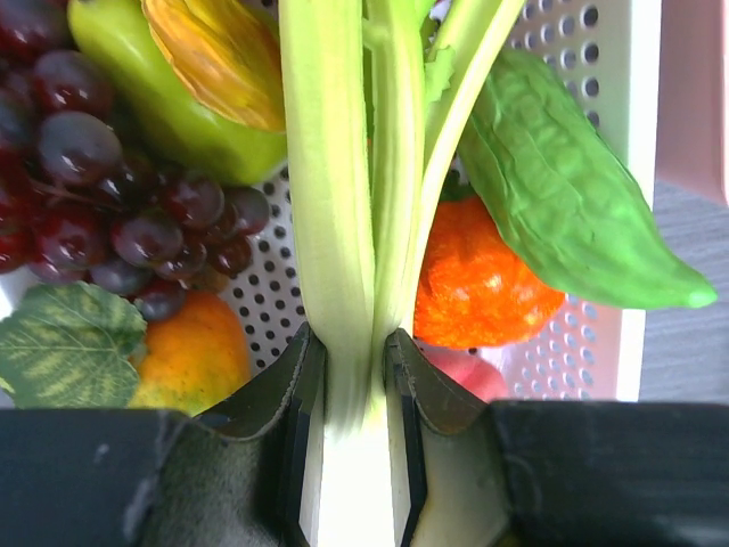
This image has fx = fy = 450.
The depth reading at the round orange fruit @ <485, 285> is 185 millimeters.
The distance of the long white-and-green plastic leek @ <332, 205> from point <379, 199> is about 18 millimeters.
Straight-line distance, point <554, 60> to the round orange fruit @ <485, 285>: 93 millimeters.
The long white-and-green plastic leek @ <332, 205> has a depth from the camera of 107 millimeters.
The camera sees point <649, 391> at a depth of 299 millimeters.
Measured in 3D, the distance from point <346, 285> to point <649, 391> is 280 millimeters.
